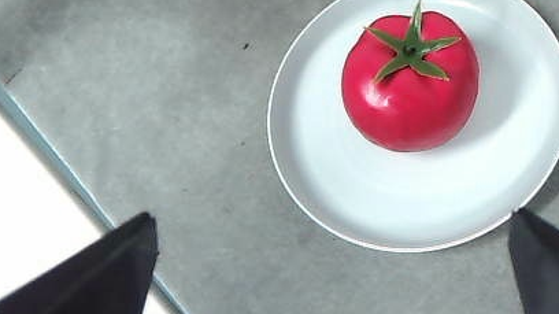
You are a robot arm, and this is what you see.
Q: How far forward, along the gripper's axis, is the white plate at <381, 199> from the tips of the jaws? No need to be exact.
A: 21 cm forward.
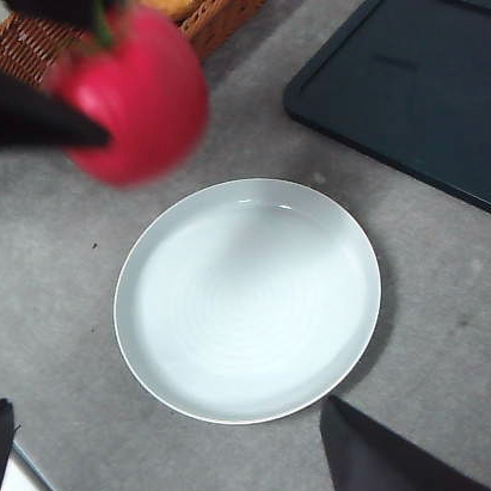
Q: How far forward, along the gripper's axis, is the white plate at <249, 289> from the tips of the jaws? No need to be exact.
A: 26 cm forward.
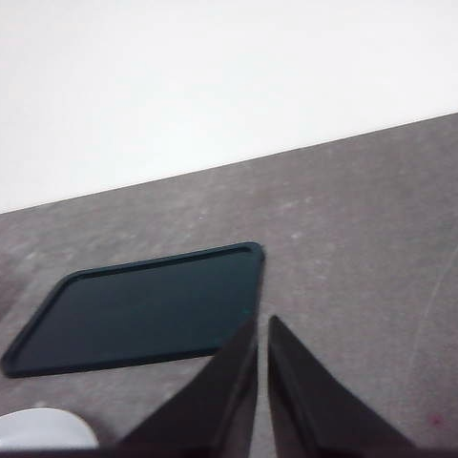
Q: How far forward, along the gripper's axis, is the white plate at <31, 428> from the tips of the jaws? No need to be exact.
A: 16 cm forward.
